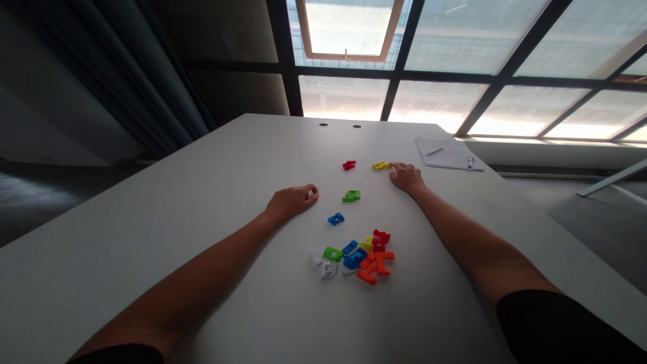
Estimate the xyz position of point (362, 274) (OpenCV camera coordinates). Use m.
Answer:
(0.072, 0.224, 0.303)

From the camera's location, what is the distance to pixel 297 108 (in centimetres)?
148.6

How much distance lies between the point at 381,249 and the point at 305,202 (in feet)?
0.728

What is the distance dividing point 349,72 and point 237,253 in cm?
153.7

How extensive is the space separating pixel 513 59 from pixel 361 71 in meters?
1.144

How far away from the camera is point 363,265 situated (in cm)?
31.5

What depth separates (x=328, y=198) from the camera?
1.570ft

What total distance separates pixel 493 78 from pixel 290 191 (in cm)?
197.4

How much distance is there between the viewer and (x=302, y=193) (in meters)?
0.436

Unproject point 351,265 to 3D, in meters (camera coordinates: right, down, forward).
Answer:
(0.053, 0.203, 0.307)

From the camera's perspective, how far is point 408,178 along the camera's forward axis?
46.8 centimetres

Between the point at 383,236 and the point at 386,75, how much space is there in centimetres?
151.3

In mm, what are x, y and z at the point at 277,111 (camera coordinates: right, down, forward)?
(-411, -858, 1554)

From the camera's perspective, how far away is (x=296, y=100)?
4.686 feet

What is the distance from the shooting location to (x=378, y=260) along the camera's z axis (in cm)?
32.3

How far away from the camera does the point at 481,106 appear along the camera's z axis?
50.73 inches

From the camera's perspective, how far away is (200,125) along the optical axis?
5.209 feet
